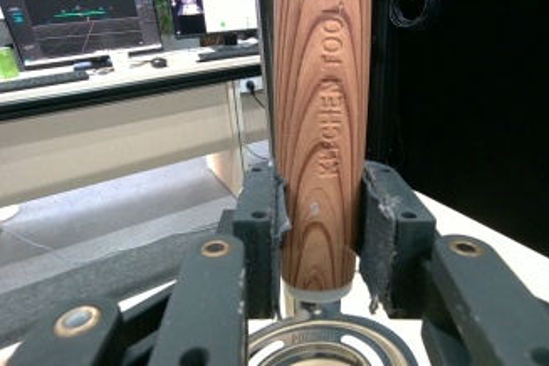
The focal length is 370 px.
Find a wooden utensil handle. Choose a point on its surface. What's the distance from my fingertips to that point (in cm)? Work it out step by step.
Where the fingertips would meet: at (319, 189), depth ≈ 11.4 cm
Wooden utensil handle: at (319, 123), depth ≈ 9.3 cm
Ahead = object depth - fingertip depth = 9.3 - 11.4 = -2.1 cm
Right of the fingertips ≈ -0.2 cm
Down from the fingertips ≈ -1.8 cm
Distance = √(ahead² + right² + down²) = √((-2.1)² + (-0.2)² + (-1.8)²) = 2.8 cm
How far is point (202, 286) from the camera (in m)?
0.062
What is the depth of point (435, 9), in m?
1.105
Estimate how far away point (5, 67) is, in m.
1.935
